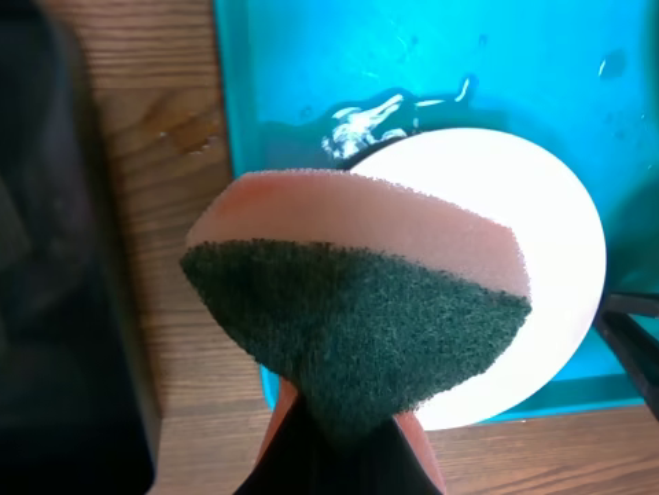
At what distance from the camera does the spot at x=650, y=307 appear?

9.3 inches

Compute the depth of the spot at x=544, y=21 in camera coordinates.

9.0 inches

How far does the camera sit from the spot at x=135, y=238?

9.9 inches

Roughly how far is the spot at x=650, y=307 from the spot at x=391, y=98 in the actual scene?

7.0 inches

